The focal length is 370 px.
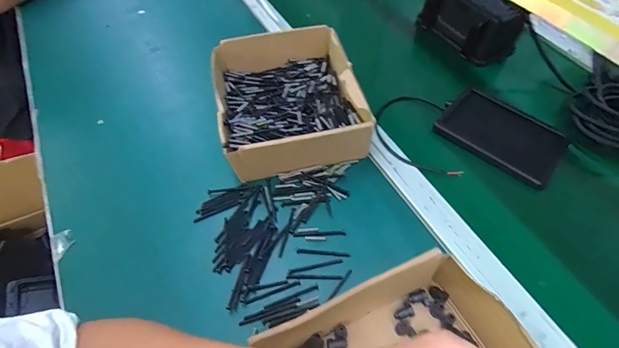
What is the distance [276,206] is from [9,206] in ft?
2.632

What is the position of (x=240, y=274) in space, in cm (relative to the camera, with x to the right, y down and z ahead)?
(-7.6, 11.1, 40.6)

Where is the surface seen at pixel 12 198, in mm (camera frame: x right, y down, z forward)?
(-703, 59, 869)

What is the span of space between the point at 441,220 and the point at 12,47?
2.890 ft

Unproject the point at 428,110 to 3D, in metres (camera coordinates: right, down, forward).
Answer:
(0.187, -0.099, 0.576)

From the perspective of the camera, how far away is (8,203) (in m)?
0.870

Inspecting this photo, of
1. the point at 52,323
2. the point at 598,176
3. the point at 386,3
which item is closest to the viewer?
the point at 52,323

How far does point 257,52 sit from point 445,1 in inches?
13.91

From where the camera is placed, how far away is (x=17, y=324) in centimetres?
27.3

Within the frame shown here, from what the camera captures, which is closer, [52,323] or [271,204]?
[52,323]

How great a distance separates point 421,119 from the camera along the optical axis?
0.582 metres

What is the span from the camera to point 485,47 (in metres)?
0.627

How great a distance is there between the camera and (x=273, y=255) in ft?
1.374

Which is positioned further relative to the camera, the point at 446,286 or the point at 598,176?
the point at 598,176

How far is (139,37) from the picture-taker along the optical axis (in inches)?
27.55

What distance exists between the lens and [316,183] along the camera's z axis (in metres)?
0.465

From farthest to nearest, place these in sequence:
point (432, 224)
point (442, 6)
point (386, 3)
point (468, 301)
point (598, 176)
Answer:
point (386, 3) > point (442, 6) > point (598, 176) > point (432, 224) > point (468, 301)

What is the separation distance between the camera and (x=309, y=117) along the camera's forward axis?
0.506 m

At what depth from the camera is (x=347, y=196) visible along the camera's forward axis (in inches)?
18.22

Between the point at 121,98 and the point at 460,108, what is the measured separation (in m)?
0.587

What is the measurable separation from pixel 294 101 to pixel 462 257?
30.4 cm

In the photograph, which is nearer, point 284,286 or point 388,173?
point 284,286
